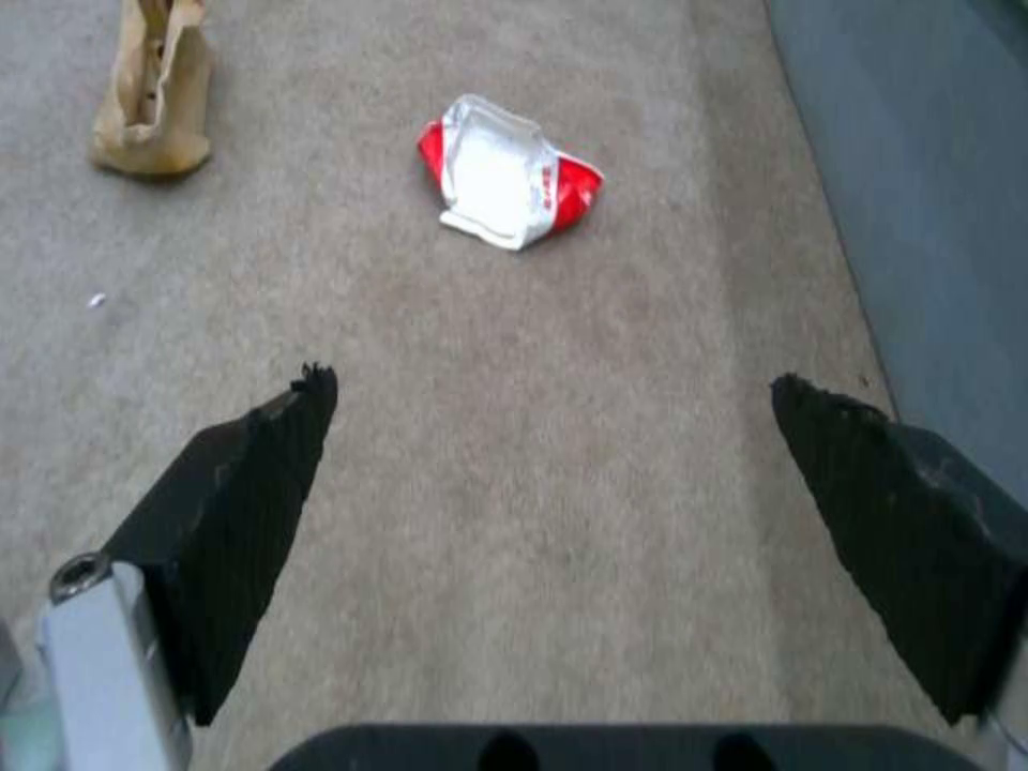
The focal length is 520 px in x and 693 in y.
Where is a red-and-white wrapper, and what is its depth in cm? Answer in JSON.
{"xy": [512, 189], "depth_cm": 41.7}
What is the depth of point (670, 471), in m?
0.337
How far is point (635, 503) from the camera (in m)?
0.321
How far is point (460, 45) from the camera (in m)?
0.587
